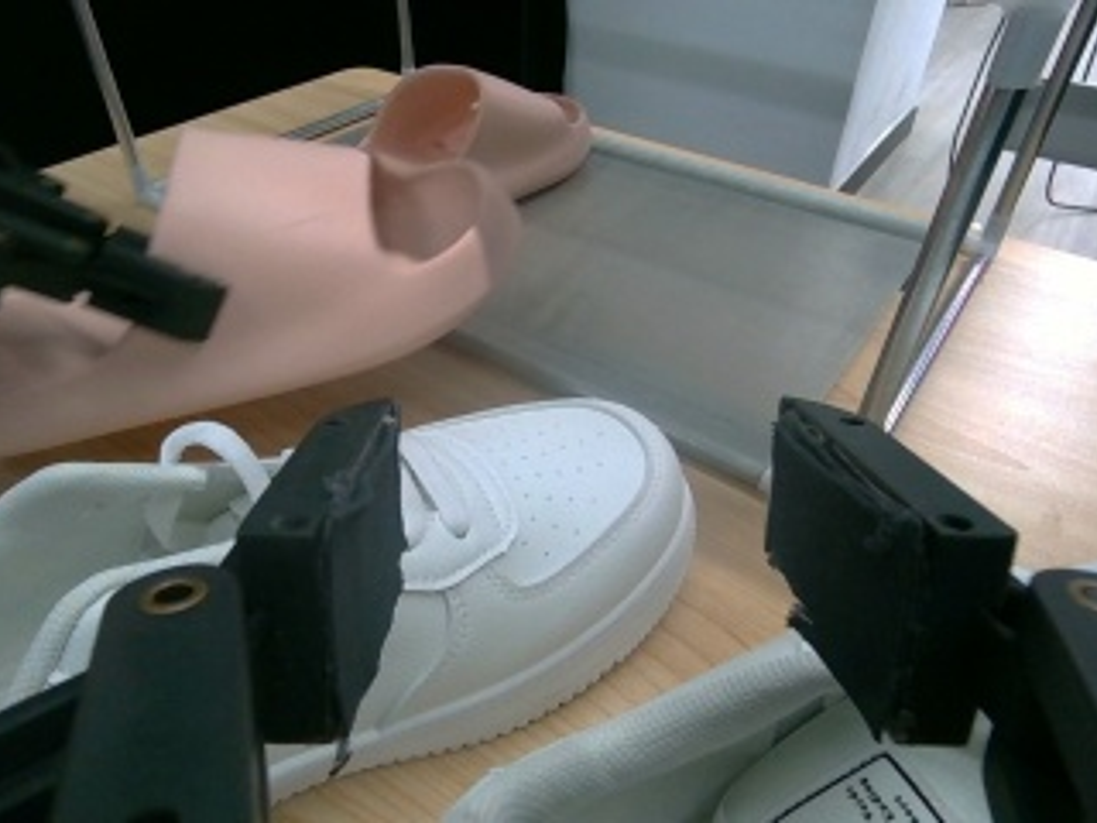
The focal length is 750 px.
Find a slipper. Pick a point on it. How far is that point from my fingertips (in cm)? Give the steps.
Where the fingertips would meet: pixel (581, 454), depth ≈ 11.2 cm
Slipper: pixel (457, 111), depth ≈ 48.4 cm
Ahead = object depth - fingertip depth = 48.4 - 11.2 = 37.2 cm
Right of the fingertips ≈ -5.1 cm
Down from the fingertips ≈ -20.1 cm
Distance = √(ahead² + right² + down²) = √(37.2² + (-5.1)² + (-20.1)²) = 42.6 cm
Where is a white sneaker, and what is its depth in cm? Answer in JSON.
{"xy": [546, 495], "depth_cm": 22.1}
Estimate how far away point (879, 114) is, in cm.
184.4
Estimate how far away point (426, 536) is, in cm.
19.5
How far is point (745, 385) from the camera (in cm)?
35.0
